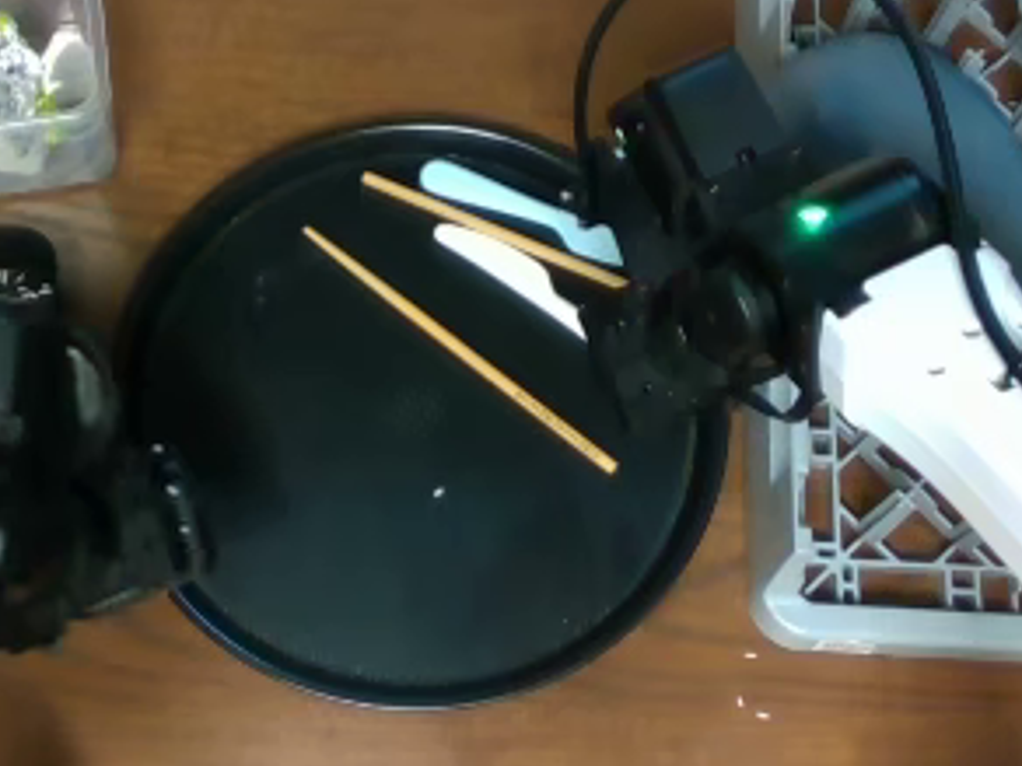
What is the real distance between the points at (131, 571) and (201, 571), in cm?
3.3
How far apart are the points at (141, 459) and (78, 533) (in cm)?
5.4
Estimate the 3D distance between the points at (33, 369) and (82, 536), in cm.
8.8
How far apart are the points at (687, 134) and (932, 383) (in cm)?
15.5
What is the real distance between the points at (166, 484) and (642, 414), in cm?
22.8
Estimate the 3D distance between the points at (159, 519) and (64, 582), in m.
0.056
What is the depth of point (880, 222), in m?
0.558
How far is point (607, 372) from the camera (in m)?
0.729
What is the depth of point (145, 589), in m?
0.729
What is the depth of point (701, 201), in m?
0.620
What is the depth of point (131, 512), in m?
0.739
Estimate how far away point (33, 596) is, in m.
0.696
